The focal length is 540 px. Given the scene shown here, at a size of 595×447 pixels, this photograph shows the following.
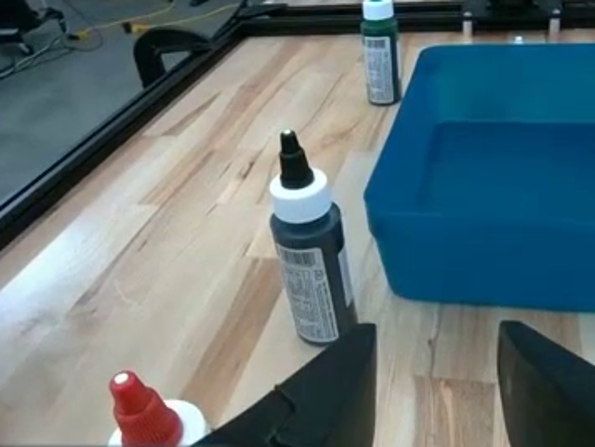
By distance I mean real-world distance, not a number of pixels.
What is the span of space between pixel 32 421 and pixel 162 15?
4.03 m

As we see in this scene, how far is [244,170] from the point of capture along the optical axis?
18.84 inches

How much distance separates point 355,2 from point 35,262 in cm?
58.3

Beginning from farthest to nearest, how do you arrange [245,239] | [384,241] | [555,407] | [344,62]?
[344,62] → [245,239] → [384,241] → [555,407]

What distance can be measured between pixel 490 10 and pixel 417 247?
1.664 ft

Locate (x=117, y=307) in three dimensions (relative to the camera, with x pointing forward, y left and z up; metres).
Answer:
(0.361, 0.111, -0.054)

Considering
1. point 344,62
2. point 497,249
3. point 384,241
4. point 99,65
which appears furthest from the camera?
point 99,65

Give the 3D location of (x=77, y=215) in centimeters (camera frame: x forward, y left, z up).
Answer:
(46.4, 17.1, 0.5)

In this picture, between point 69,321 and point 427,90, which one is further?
point 427,90

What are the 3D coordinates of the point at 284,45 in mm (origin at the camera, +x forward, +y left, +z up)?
(735, 14, 232)

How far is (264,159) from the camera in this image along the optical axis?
1.606 ft

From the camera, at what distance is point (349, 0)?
32.17 inches

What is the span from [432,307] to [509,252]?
58 mm

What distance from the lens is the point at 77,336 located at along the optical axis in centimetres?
34.6

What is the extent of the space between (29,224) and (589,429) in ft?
1.54

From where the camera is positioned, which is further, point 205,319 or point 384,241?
point 205,319

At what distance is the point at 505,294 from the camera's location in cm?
28.8

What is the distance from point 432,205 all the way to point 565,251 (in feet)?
0.46

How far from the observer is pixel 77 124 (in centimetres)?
284.3

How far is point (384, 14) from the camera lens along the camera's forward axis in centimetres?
50.3

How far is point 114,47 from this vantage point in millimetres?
3761

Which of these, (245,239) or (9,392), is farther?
(245,239)

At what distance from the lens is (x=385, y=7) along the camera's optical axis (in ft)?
1.64
